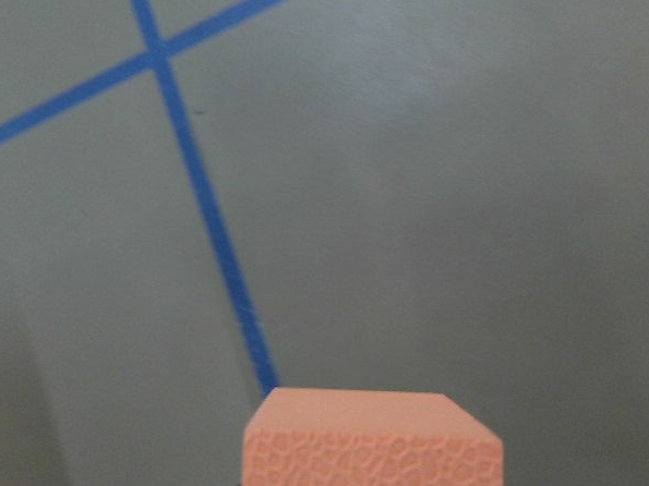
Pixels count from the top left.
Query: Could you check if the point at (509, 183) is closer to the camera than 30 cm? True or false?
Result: True.
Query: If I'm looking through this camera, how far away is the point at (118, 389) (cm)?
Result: The camera is 25.3 cm from the point at (118, 389).
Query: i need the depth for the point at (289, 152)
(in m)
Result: About 0.242 m.
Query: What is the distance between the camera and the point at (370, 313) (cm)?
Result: Roughly 22.8 cm from the viewpoint.
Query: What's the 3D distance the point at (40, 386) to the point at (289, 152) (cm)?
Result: Just about 18.0 cm.
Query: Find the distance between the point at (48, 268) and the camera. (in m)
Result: 0.267 m, roughly.
